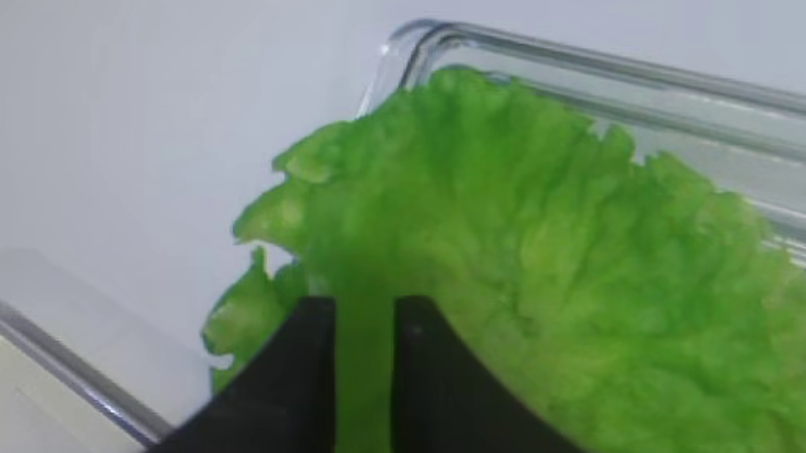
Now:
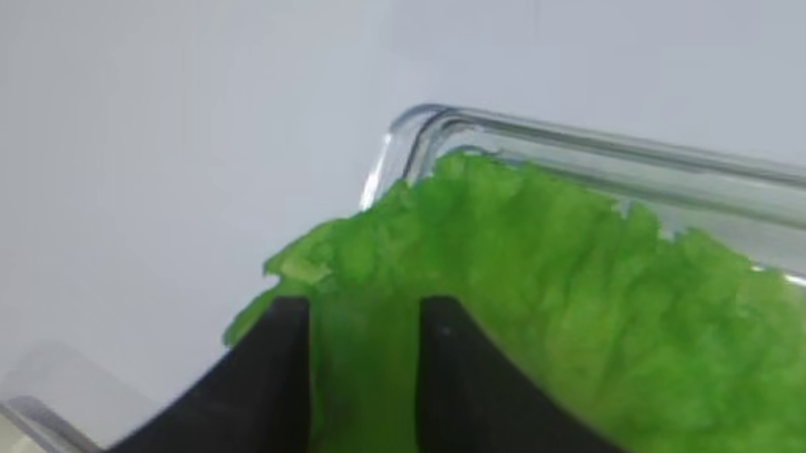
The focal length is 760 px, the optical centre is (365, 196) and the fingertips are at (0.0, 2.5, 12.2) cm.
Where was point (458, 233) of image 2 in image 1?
[447, 141]
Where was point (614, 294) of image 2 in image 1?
[586, 209]
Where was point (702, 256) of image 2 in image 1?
[669, 178]
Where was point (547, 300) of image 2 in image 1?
[524, 212]
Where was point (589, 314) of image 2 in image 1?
[562, 226]
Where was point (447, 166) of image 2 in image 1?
[440, 80]
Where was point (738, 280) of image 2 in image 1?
[700, 201]
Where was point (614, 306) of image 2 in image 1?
[585, 220]
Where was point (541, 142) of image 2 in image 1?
[530, 59]
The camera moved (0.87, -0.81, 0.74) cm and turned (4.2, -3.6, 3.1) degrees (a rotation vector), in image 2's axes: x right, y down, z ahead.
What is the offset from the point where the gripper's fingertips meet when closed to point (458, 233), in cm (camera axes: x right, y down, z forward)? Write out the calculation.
Match in image 1: (447, 141)
Lens distortion: small
Without the rotation = (447, 141) rotated by (-4.2, 3.6, -3.1) degrees = (494, 191)
Disparity in y = 191 - 233 = -42 px
Pixels from centre = 191 - 196 = -5 px
Depth = (focal length * move down - pixels from centre * move ahead) / disparity = (760 * (-0.81) - (-5) * 0.74) / (-42) = (-615.6 - (-3.7)) / (-42) = -611.9 / (-42) = 14.6 cm
Right of the camera = (x - centre x) * depth / focal length = (458 - 365) * 14.6 / 760 = 1.8 cm
Down from the camera = (y - centre y) * depth / focal length = (233 - 196) * 14.6 / 760 = 0.7 cm
From the fingertips = (right, down, depth) - fingertips = (1.8, 0.7, 14.6) - (0.0, 2.5, 12.2) = (1.8, -1.8, 2.4) cm
Between the fingers? no
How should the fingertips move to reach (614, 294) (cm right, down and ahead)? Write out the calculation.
Match in image 1: (586, 209)
Lens distortion: small
Without the rotation = (586, 209) rotated by (-4.2, 3.6, -3.1) degrees = (642, 252)
Disparity in y = 252 - 294 = -42 px
Pixels from centre = 252 - 196 = 56 px
Depth = (focal length * move down - pixels from centre * move ahead) / disparity = (760 * (-0.81) - 56 * 0.74) / (-42) = (-615.6 - 41.44) / (-42) = -657.04 / (-42) = 15.6 cm
Right of the camera = (x - centre x) * depth / focal length = (614 - 365) * 15.6 / 760 = 5.1 cm
Down from the camera = (y - centre y) * depth / focal length = (294 - 196) * 15.6 / 760 = 2.0 cm
From the fingertips = (right, down, depth) - fingertips = (5.1, 2.0, 15.6) - (0.0, 2.5, 12.2) = (5.1, -0.5, 3.4) cm
Between the fingers? no
